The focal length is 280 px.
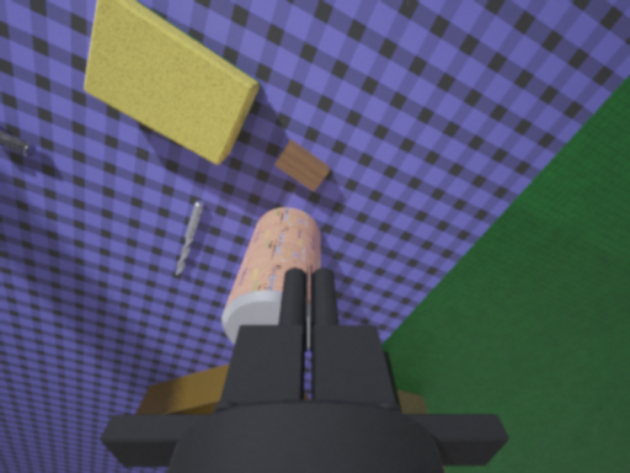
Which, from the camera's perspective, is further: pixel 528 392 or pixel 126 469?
pixel 528 392

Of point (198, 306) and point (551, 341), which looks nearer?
point (198, 306)

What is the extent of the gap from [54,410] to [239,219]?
0.541m

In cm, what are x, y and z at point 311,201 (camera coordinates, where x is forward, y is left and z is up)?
(26.8, 0.3, 3.3)

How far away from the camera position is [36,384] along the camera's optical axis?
17.69 inches

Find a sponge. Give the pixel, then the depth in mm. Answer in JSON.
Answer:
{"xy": [167, 79], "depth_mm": 186}

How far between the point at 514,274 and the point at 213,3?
1673 mm

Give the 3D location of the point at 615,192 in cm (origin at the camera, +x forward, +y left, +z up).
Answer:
(118.0, -126.1, 18.3)

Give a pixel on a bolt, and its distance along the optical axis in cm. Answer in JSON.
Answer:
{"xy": [16, 143], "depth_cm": 23.1}

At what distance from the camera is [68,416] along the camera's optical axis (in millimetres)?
504

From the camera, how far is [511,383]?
1.937m

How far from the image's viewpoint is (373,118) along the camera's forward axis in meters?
0.228

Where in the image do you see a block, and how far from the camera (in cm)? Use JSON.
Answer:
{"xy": [302, 165], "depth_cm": 23.3}

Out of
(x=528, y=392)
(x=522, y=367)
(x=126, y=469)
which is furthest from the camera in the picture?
(x=528, y=392)

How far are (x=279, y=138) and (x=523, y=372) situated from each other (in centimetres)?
236.9

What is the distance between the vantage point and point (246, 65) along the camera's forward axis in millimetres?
210

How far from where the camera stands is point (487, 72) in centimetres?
20.9

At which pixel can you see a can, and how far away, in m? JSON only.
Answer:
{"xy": [267, 265], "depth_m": 0.193}

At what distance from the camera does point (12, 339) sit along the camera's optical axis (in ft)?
1.274

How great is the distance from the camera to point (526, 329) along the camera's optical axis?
5.382 feet
